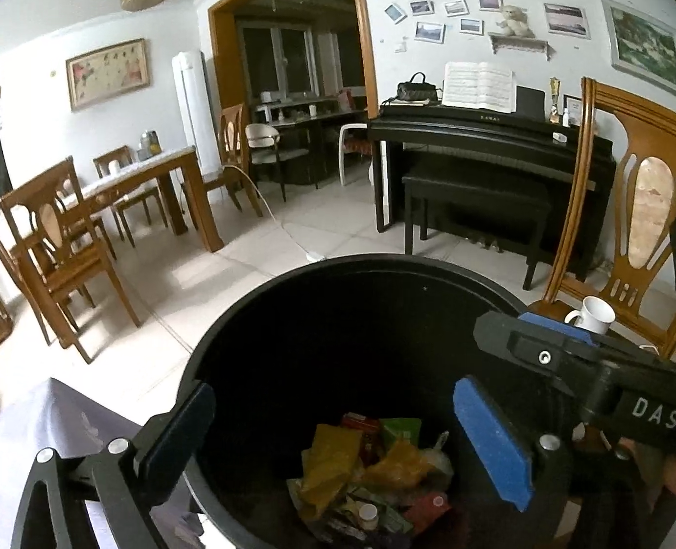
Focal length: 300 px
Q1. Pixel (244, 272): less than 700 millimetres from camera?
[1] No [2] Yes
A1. [1] No

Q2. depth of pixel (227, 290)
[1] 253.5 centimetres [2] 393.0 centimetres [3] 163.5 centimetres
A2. [3] 163.5 centimetres

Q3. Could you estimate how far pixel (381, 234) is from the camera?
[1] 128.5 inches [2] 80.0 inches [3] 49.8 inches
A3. [2] 80.0 inches

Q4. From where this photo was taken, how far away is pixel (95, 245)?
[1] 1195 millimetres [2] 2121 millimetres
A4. [1] 1195 millimetres

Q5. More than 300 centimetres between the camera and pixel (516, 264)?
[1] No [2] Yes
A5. [1] No

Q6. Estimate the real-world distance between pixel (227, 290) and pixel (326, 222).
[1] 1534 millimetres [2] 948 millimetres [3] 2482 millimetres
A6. [2] 948 millimetres

